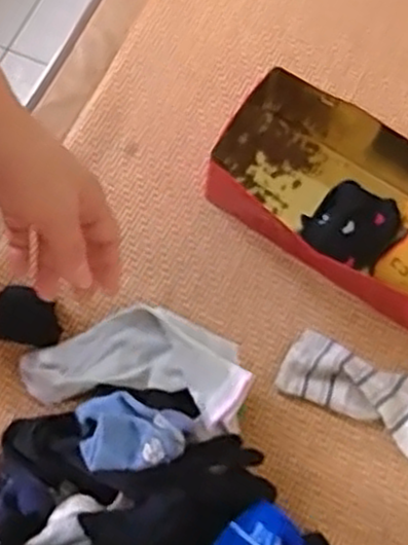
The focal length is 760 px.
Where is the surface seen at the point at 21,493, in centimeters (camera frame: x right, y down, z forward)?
(-14.9, 17.8, 63.2)

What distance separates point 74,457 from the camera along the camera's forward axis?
637mm

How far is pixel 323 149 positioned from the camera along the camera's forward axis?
798 millimetres

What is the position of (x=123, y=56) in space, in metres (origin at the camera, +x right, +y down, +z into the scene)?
(-0.088, -0.239, 0.821)

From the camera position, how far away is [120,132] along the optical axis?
31.44 inches

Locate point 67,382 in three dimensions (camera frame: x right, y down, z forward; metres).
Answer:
(-0.123, 0.097, 0.690)

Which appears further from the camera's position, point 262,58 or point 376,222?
point 262,58

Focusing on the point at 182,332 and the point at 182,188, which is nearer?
the point at 182,332

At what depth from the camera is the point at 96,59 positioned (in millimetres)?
817

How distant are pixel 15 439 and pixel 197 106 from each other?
15.26 inches

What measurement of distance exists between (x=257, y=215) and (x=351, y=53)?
0.230 meters

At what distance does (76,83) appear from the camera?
80.6cm

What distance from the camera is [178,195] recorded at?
785 millimetres

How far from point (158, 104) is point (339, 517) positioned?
44.5cm

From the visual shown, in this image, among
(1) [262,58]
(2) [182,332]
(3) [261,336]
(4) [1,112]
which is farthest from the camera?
(1) [262,58]

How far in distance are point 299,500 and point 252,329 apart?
157 mm

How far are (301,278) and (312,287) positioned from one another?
0.014 metres

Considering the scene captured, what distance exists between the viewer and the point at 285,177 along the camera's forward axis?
790 millimetres

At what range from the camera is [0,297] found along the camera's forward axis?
0.731 meters

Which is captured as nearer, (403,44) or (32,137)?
(32,137)

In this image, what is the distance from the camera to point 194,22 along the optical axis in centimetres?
83.8

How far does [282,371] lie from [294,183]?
0.195 metres

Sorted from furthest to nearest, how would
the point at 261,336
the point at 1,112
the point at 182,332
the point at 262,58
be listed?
1. the point at 262,58
2. the point at 261,336
3. the point at 182,332
4. the point at 1,112
